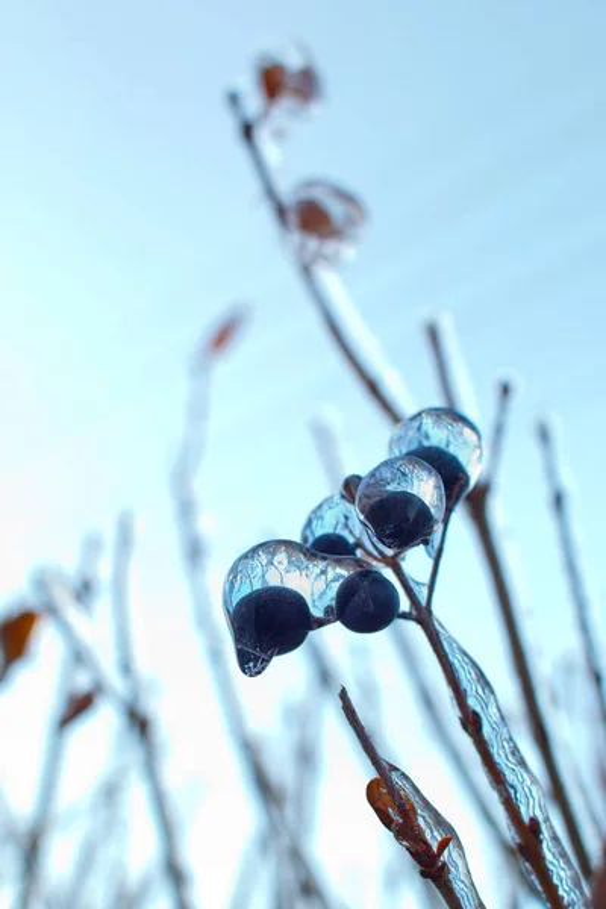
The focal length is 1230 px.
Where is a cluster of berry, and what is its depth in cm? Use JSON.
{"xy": [352, 544], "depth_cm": 13.0}
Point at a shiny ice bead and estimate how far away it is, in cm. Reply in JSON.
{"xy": [279, 599], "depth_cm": 11.8}
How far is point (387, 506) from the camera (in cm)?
11.8
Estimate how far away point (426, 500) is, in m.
0.119
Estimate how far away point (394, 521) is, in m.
0.119
